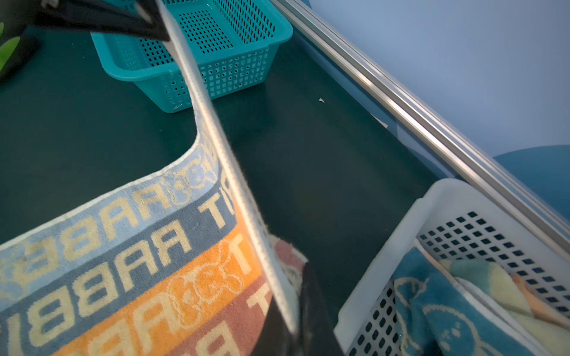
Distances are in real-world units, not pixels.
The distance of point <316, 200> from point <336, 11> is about 33.5 cm.
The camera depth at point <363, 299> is 15.8 cm.
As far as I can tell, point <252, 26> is 38.8 cm from the camera.
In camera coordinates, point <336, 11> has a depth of 37.8 cm.
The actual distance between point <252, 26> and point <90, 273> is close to 42.7 cm.
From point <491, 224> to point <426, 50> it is 23.4 cm.
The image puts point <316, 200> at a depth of 29.9 cm.
